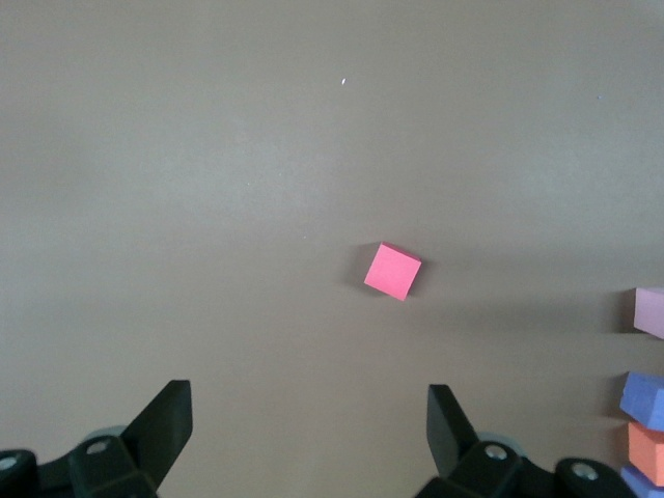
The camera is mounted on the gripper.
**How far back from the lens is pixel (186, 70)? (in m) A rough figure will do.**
0.61

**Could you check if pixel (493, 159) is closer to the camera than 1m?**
Yes.

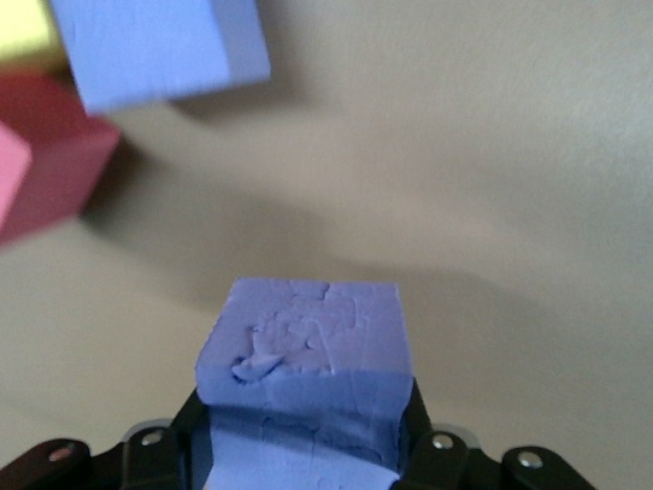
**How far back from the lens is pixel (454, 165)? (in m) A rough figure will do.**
0.22

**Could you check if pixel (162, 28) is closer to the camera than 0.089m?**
No.

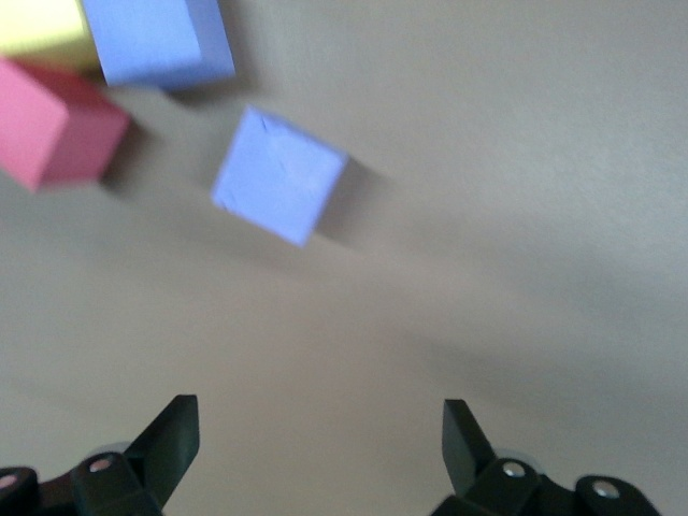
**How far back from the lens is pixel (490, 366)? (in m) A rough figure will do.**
0.34

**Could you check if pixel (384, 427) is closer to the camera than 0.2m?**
No.

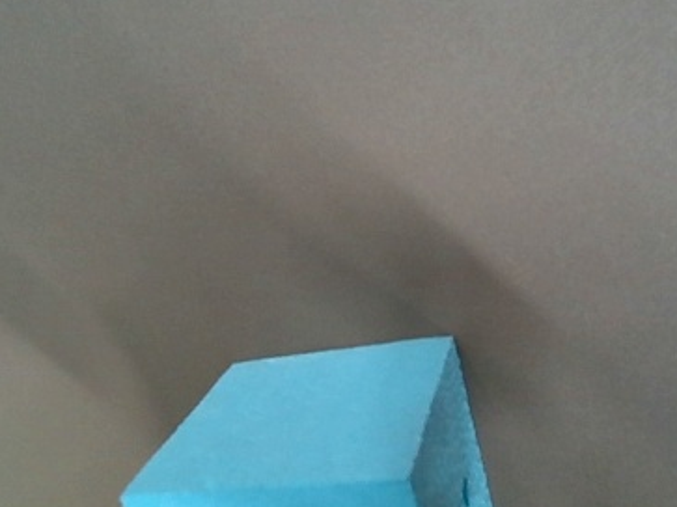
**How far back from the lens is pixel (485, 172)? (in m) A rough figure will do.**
0.16

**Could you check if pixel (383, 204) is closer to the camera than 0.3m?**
Yes.

